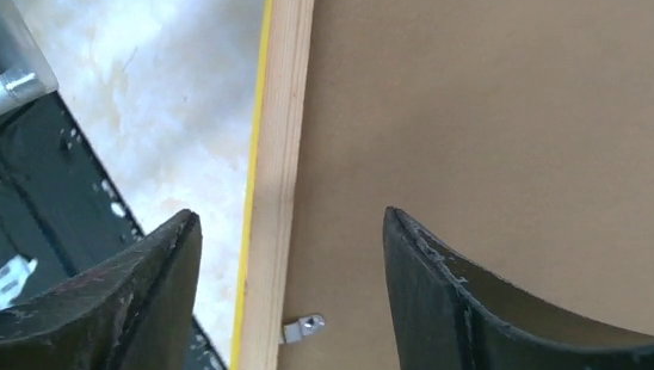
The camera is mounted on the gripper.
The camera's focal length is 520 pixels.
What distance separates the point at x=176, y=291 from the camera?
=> about 11.5 cm
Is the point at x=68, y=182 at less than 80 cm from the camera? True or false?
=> true
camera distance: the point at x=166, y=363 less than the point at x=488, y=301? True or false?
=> false
